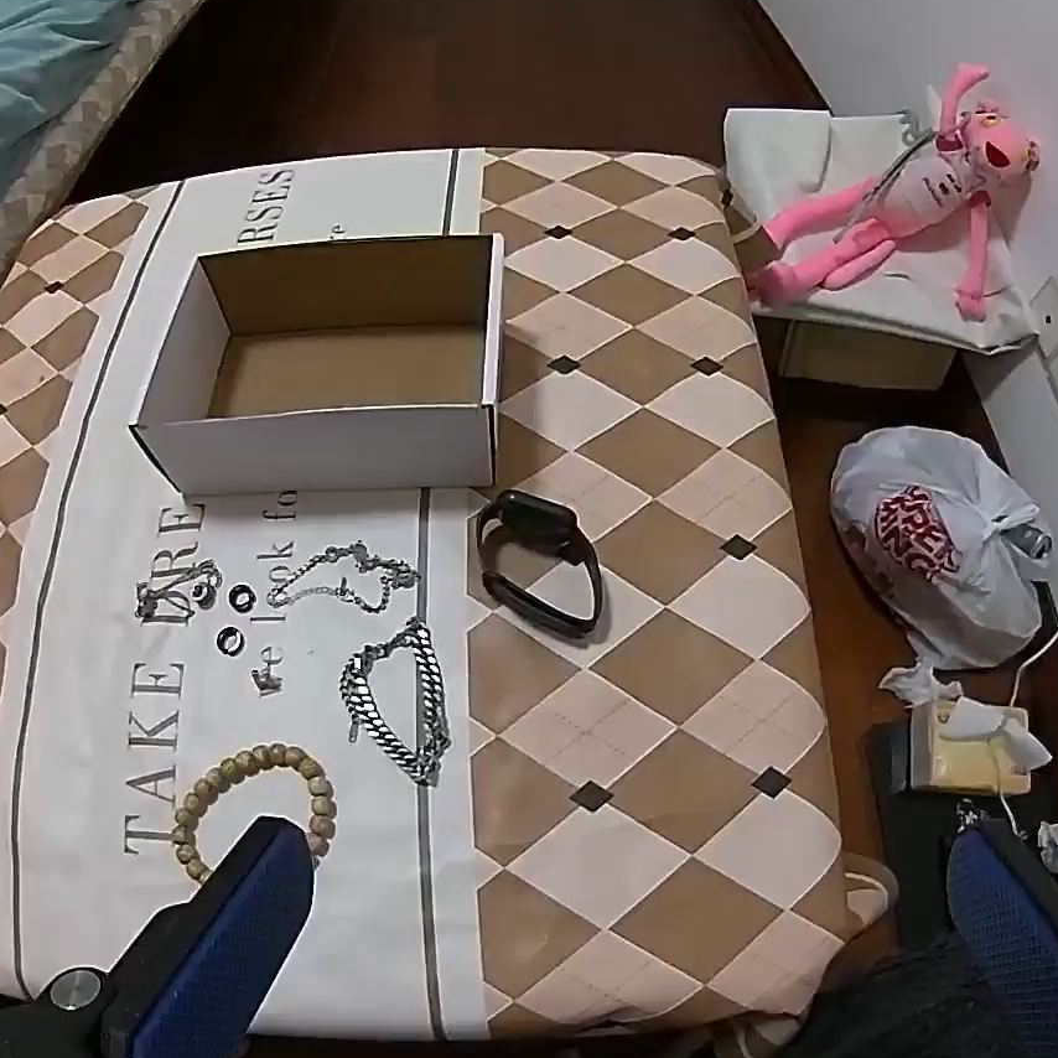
Looking at the black watch and the tied plastic bag at (933, 522), which would measure shorter in length if you took a ruler to it?
black watch
Down or up: in the picture, where is the tied plastic bag at (933, 522) compared with the white cardboard box at (321, 359)?
down
Where is the pink plush toy relative to the white cardboard box at (321, 359) in the image, left or right?
right
Which side is the pink plush toy on compared to the black watch in the image, right or left?
right
